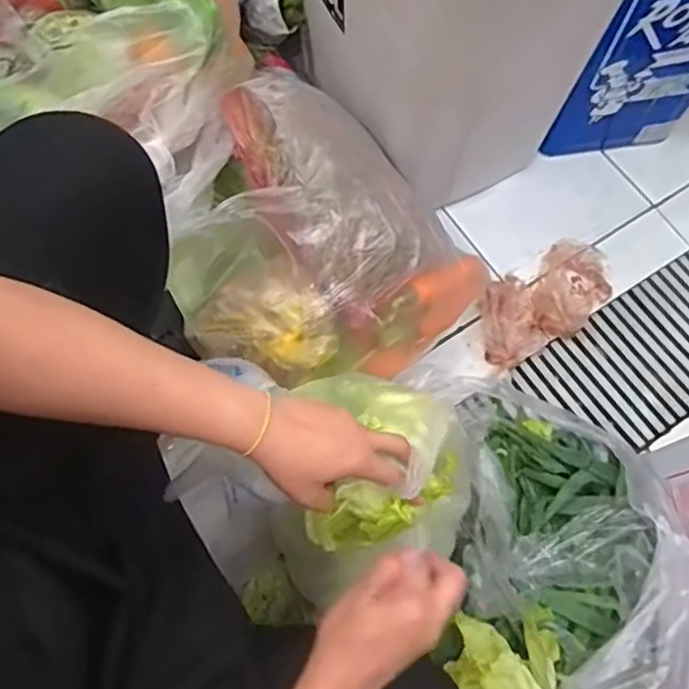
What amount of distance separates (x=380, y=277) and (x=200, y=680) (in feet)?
1.551

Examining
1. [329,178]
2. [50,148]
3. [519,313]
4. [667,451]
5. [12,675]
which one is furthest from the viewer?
[519,313]

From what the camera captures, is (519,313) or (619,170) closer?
(519,313)

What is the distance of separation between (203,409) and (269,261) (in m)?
0.316

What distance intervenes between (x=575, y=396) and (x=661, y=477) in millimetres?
177

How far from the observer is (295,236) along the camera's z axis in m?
0.728

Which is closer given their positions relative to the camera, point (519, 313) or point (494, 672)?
point (494, 672)

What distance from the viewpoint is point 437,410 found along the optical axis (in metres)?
0.630

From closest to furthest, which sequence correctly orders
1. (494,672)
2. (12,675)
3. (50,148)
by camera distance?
(12,675) < (50,148) < (494,672)

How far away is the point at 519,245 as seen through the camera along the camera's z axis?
1027mm

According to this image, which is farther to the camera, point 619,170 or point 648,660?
point 619,170

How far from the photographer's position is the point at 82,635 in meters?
0.480

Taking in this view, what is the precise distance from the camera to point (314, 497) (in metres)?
0.526

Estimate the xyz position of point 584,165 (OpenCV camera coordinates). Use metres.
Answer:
(0.407, -0.304, 1.058)

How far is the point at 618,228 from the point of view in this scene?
102.5cm

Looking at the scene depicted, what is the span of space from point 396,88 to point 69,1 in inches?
21.60

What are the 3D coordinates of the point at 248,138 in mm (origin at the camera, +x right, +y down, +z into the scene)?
(-114, -245, 742)

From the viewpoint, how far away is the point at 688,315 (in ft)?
3.220

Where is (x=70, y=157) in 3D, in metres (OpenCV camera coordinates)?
(-0.213, -0.145, 0.484)

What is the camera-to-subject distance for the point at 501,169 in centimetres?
103.1

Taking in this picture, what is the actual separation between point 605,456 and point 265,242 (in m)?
0.526

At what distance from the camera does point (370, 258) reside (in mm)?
749

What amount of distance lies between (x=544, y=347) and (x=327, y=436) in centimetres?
54.6
